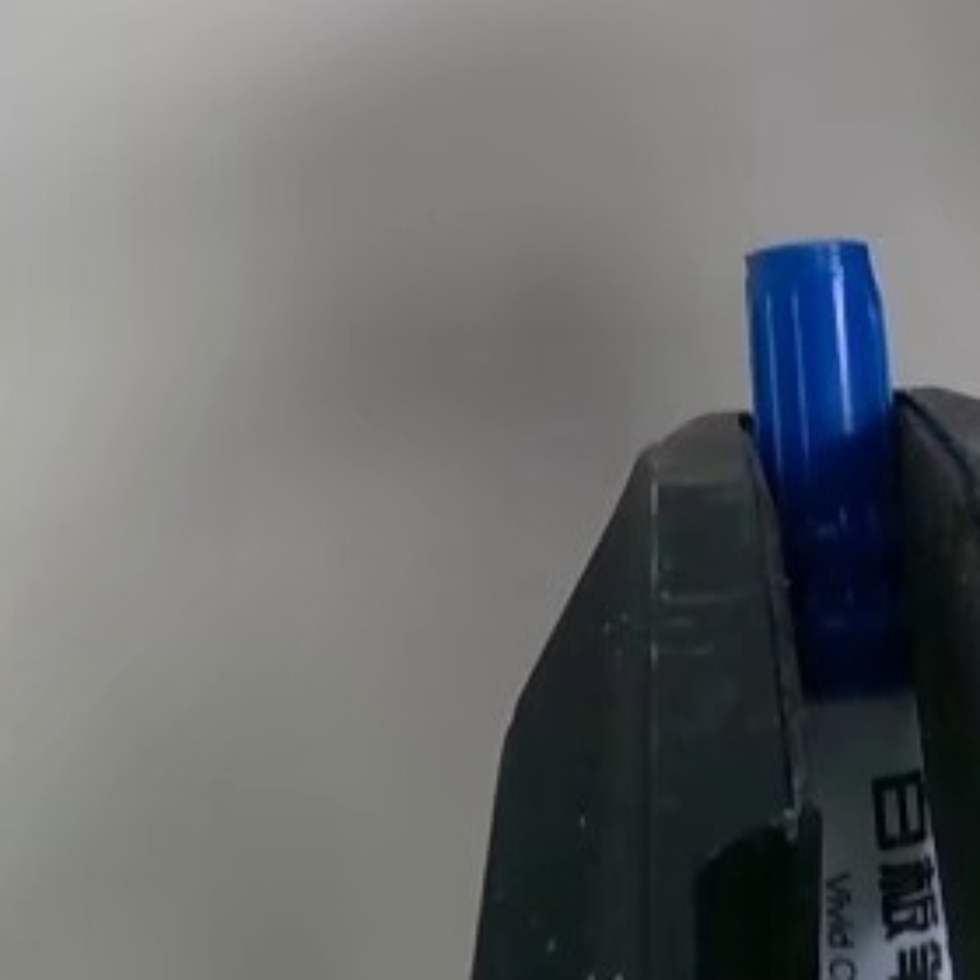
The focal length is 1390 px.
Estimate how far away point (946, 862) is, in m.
0.077
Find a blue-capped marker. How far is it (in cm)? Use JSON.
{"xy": [813, 299], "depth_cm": 9.9}
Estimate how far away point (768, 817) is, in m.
0.061
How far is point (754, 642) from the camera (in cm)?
7.0
